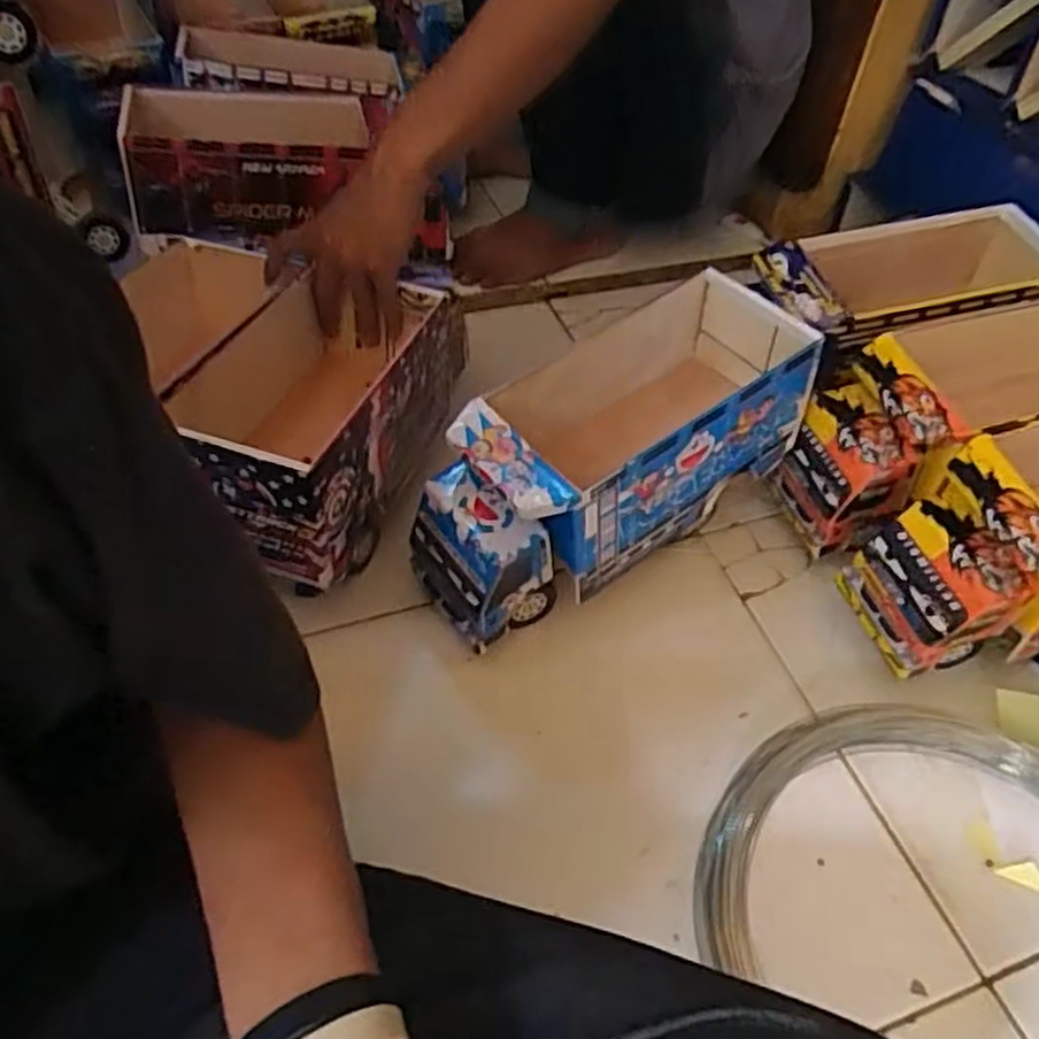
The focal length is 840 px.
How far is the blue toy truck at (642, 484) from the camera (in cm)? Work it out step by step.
Opposite edges: (411, 566), (823, 338)
Physical span ≈ 39.1 cm
Span in the image = √((823 - 411)² + (566 - 338)²) = 471 px
Distance from the camera = focal length · physical span / span in the image = 840 · 39.1 / 471 = 69.7 cm
